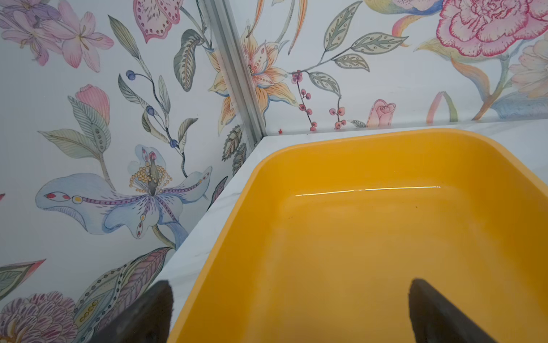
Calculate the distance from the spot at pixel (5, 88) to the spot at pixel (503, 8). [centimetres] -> 60
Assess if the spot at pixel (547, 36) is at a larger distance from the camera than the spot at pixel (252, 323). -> yes
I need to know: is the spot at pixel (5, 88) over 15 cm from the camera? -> yes
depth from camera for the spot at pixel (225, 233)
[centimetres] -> 22
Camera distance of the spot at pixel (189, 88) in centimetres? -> 41
